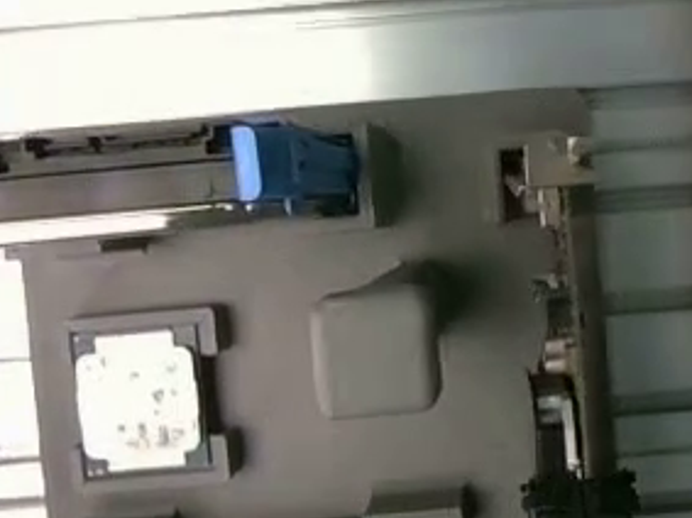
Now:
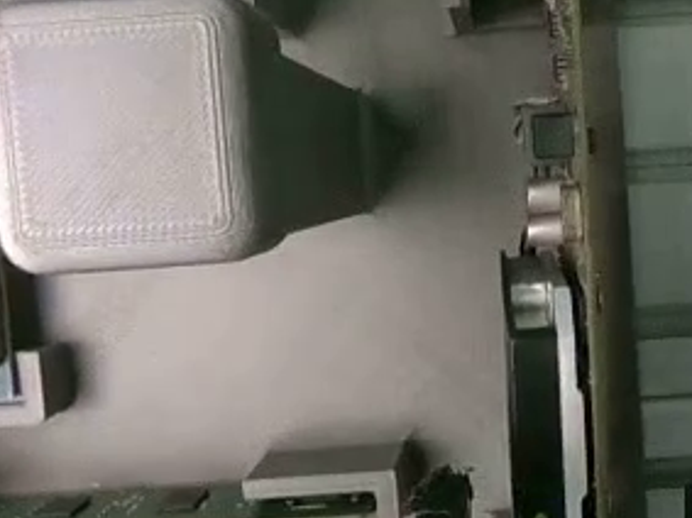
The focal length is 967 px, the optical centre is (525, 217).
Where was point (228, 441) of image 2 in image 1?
[343, 490]
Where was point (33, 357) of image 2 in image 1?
[221, 439]
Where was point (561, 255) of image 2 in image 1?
[565, 378]
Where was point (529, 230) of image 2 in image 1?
[546, 363]
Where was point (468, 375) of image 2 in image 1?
[502, 443]
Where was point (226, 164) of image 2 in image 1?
[422, 373]
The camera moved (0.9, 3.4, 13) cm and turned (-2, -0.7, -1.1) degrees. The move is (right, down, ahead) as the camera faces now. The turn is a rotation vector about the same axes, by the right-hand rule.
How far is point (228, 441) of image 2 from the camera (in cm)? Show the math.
In image 1: (343, 490)
Lens distortion: small
Corrected for the turn = (343, 490) rotated by (2, 0.7, 1.1) degrees = (352, 450)
Shift in x = 352 - 228 = 124 px
Pixels from centre = 352 - 525 = -173 px
Depth = (focal length × move right - pixels from centre × move ahead) / shift = (967 × 0.9 - (-173) × 13) / 124 = (870.3 - (-2249)) / 124 = 3119.3 / 124 = 25.2 cm
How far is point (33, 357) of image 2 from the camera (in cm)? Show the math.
In image 1: (221, 439)
Lens distortion: small
Corrected for the turn = (221, 439) rotated by (2, 0.7, 1.1) degrees = (232, 397)
Shift in x = 232 - 33 = 199 px
Pixels from centre = 232 - 525 = -293 px
Depth = (focal length × move right - pixels from centre × move ahead) / shift = (967 × 0.9 - (-293) × 13) / 199 = (870.3 - (-3809)) / 199 = 4679.3 / 199 = 23.5 cm
